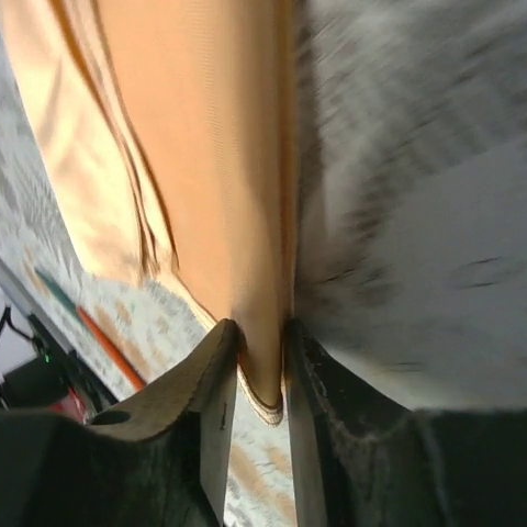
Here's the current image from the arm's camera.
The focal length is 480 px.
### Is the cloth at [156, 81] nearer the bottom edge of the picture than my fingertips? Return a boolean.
false

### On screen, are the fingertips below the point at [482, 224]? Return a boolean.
true

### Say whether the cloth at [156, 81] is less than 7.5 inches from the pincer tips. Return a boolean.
true

